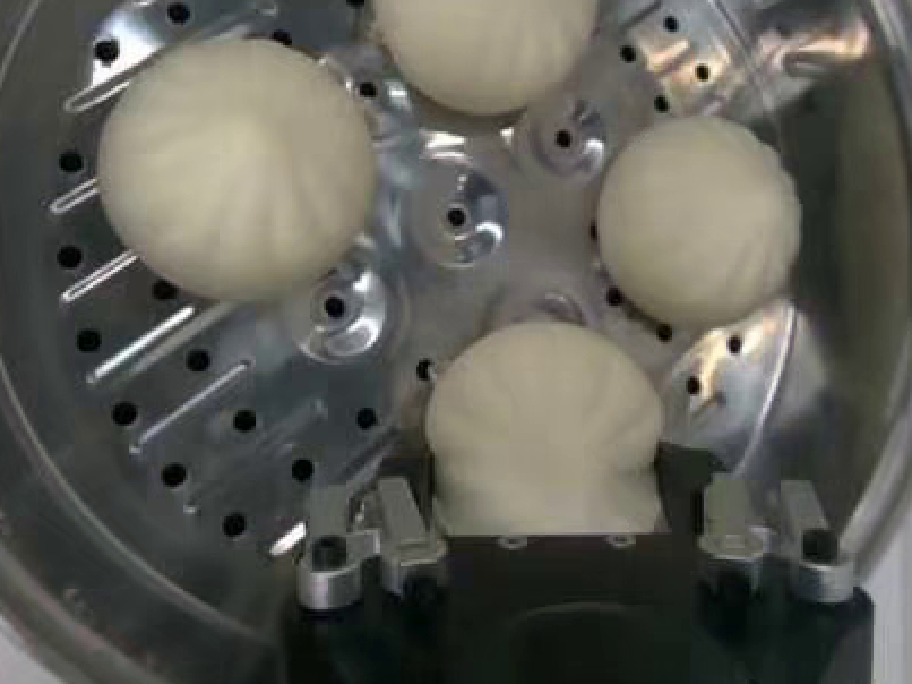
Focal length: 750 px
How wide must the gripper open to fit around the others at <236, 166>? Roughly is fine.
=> 7 cm
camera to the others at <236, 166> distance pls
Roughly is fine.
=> 19 cm
